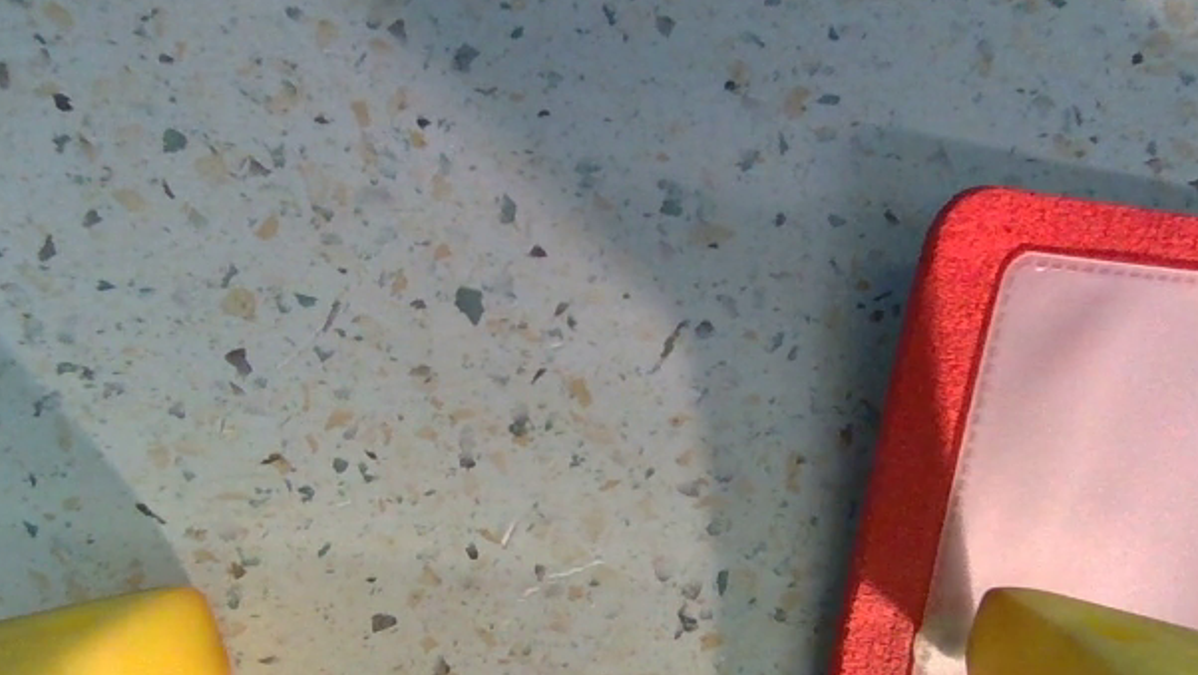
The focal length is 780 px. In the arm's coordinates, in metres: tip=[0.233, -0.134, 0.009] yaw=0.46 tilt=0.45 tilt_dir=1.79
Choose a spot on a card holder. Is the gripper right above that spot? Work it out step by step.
Card holder: at (902, 504)
Going straight down, the gripper lands at: (581, 620)
Error right in the picture ≈ 0.038 m
Error up in the picture ≈ 0.015 m
Picture right, in the arm's axes = (cos(yaw), sin(yaw)) = (cos(0.46), sin(0.46)) = (0.896, 0.444)
Picture up, in the arm's axes = (-sin(yaw), cos(yaw)) = (-0.444, 0.896)
Move = error right × picture right + error up × picture up = 0.038 × (0.896, 0.444) + 0.015 × (-0.444, 0.896) = (0.027, 0.030) m
New position = tip + move = (0.233, -0.134) + (0.027, 0.030) = (0.260, -0.104) m
Distance to move = √(0.027² + 0.030²) = 0.040 m
Lined up (within 0.02 m)? 0.040 ≥ 0.02, so no
